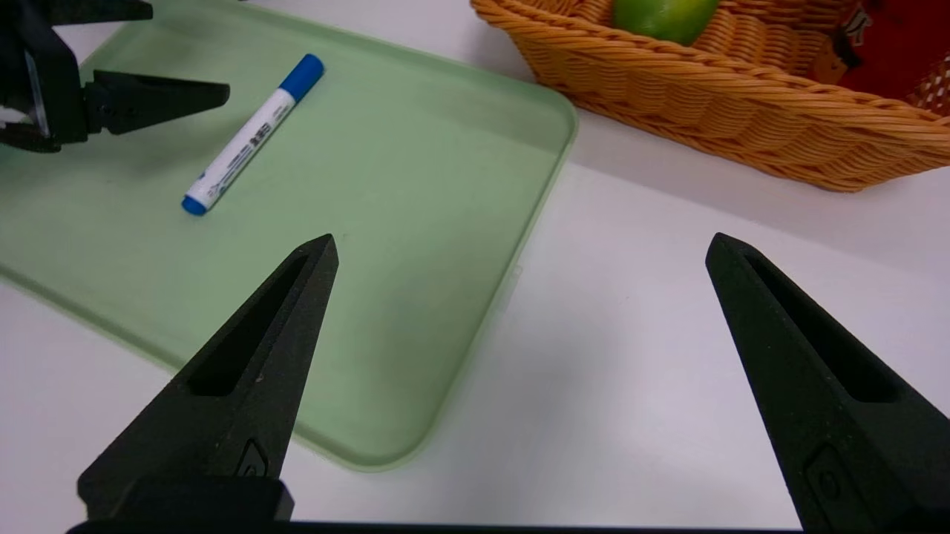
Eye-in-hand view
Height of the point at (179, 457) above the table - 7.7 in
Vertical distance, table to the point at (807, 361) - 7.1 in
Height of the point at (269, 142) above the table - 0.0 in
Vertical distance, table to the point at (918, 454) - 7.4 in
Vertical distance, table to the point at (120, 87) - 3.7 in
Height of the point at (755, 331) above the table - 6.5 in
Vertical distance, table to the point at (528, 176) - 0.0 in
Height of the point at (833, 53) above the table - 1.9 in
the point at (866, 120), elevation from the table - 3.3 in
